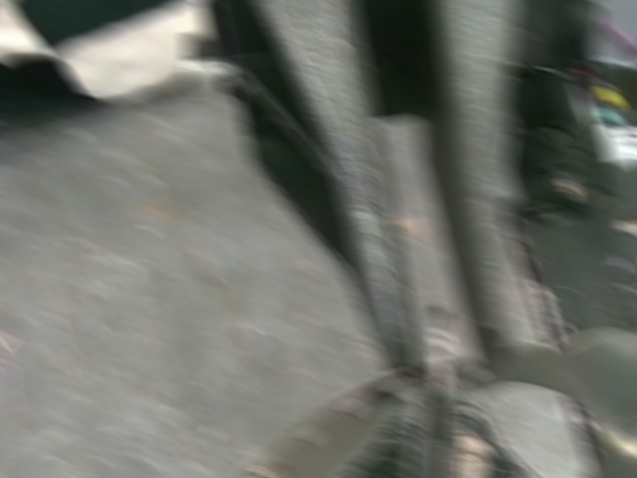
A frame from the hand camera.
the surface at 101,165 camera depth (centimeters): 70
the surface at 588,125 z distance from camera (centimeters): 59
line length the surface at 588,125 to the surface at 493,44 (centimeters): 48
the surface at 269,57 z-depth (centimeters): 18
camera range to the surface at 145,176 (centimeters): 68
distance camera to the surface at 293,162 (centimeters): 19
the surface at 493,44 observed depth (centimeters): 14
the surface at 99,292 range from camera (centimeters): 62
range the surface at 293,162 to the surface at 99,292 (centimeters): 46
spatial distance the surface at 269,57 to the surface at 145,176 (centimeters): 52
